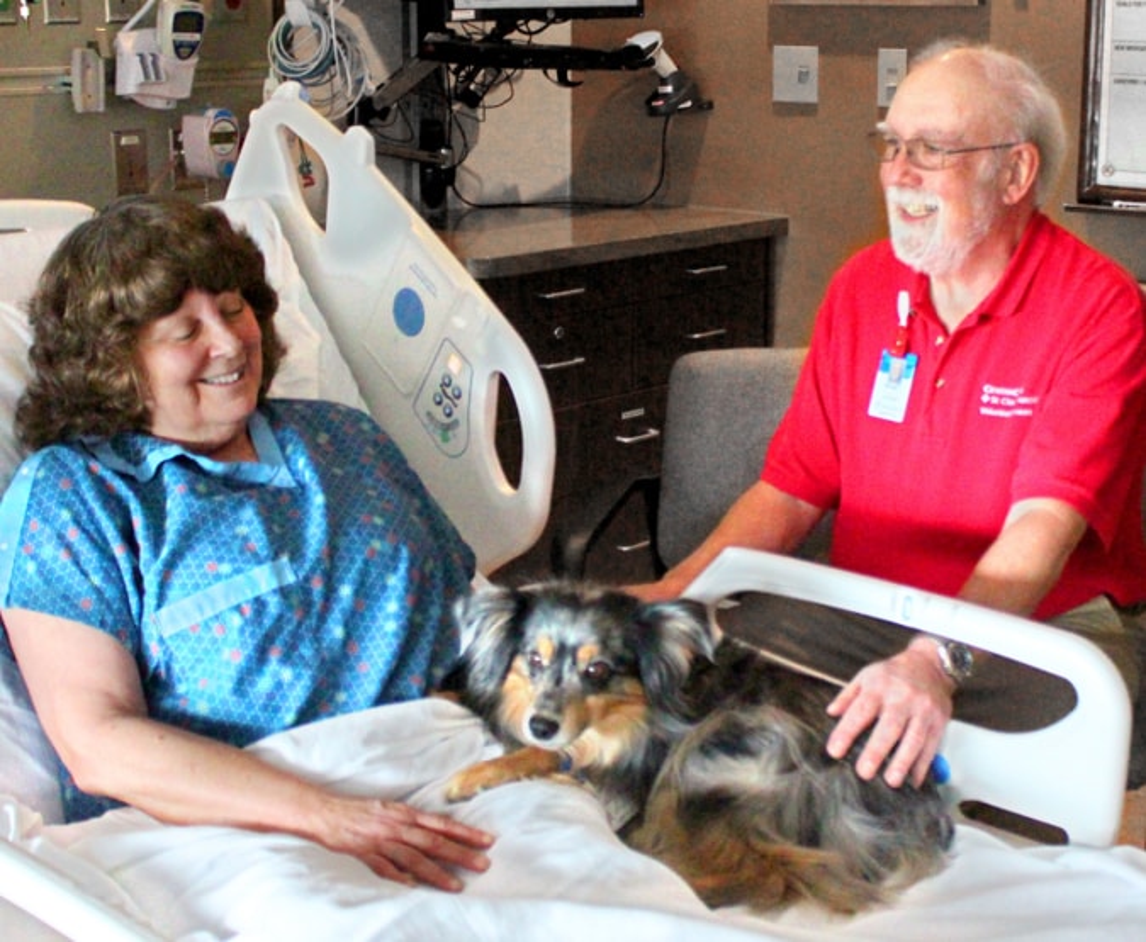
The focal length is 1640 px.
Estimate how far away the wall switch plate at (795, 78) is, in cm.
398.2
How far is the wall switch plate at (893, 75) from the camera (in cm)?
380.1
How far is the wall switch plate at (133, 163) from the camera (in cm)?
351.8
